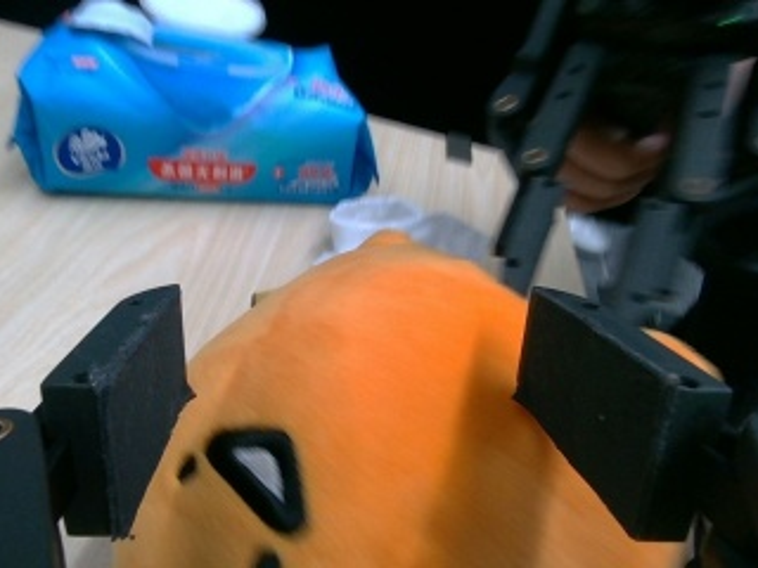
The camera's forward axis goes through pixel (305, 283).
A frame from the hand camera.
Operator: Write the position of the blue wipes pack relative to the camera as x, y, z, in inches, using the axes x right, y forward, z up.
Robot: (-2.9, 10.8, 3.6)
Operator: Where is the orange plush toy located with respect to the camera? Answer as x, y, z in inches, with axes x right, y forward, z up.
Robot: (0.4, 4.1, -1.4)
